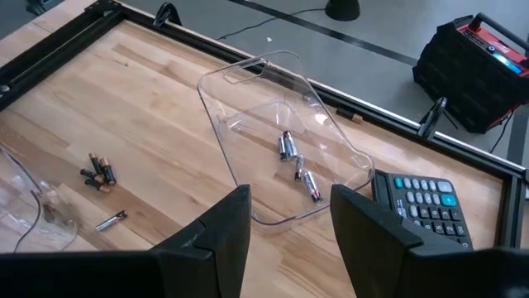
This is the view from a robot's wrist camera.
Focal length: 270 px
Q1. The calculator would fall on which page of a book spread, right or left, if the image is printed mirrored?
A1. left

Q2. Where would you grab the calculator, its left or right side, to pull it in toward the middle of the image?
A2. left

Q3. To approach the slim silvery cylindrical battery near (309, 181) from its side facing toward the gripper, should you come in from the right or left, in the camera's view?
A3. left

